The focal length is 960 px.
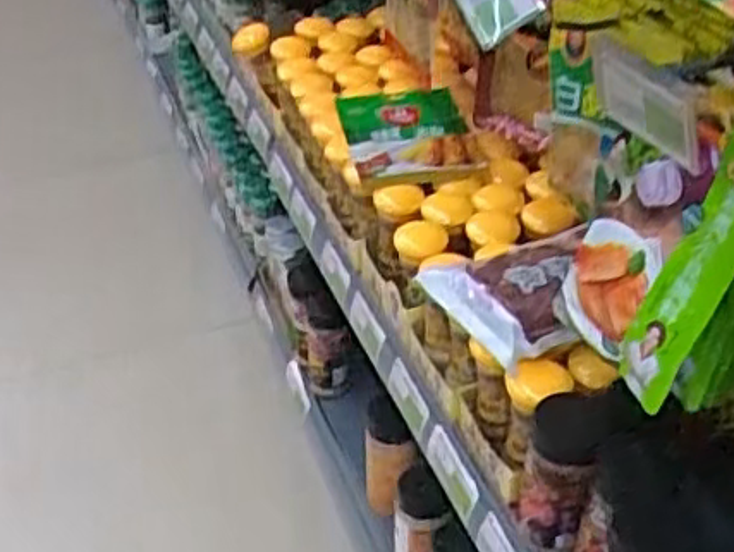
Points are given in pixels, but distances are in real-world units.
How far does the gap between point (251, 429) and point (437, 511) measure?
513 mm

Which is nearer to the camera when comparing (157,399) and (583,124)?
(583,124)

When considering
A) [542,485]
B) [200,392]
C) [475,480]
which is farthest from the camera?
[200,392]

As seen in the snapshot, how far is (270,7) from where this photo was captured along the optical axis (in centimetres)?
119.0

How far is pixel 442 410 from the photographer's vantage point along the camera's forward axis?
2.703ft

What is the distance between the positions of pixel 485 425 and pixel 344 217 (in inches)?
11.94

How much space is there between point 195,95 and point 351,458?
621 millimetres

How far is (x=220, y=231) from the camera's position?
1448 mm

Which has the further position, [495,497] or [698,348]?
[495,497]

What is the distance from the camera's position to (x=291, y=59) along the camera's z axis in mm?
1062

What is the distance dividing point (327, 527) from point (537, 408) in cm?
57.1

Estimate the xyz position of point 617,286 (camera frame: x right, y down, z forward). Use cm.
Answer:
(15.5, 0.7, 59.9)

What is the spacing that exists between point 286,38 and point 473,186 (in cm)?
34.2

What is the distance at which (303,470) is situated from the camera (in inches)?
47.84

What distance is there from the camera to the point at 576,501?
0.672m

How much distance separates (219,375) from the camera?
1.381m

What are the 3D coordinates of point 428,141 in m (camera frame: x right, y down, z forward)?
(0.057, -0.124, 0.906)

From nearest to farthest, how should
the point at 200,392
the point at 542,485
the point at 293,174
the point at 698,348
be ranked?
the point at 698,348 → the point at 542,485 → the point at 293,174 → the point at 200,392

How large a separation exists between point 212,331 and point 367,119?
70.2 cm

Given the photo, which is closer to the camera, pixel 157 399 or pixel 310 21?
pixel 310 21

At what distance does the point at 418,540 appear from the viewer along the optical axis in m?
0.904

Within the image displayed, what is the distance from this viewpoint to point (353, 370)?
1.096m

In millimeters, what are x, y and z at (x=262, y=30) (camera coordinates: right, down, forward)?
(-119, -277, 1109)
